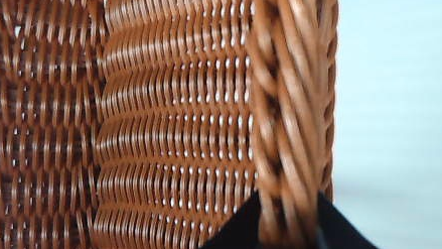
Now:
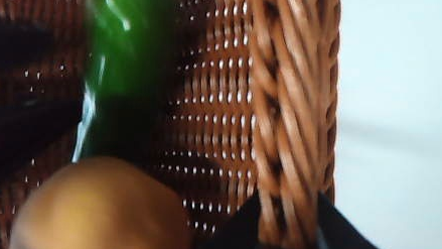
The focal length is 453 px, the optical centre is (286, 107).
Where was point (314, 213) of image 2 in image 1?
on the gripper
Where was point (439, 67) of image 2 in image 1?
hidden
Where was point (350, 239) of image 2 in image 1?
on the gripper
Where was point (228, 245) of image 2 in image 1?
on the gripper
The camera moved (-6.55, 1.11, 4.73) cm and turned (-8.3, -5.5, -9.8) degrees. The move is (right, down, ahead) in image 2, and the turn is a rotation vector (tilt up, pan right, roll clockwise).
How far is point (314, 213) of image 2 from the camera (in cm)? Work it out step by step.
Same point in image 1: it moves with the camera, so can't triangulate
Estimated depth ≈ 10.6 cm
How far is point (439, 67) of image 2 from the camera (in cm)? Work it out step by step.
Same point in image 1: hidden, so can't triangulate
Estimated depth ≈ 28.5 cm
